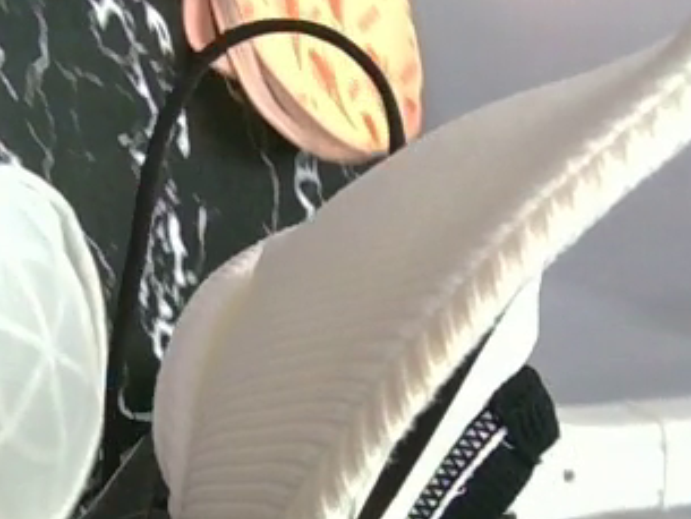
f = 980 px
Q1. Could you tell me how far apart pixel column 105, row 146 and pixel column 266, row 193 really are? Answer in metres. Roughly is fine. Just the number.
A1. 0.13

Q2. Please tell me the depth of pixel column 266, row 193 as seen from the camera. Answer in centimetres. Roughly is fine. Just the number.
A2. 59

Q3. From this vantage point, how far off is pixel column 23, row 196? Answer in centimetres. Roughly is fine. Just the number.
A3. 40

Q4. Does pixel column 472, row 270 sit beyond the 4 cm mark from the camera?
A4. Yes.

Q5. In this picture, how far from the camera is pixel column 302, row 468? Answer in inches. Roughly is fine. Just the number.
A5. 3

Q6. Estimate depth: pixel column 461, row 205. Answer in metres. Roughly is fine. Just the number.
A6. 0.09

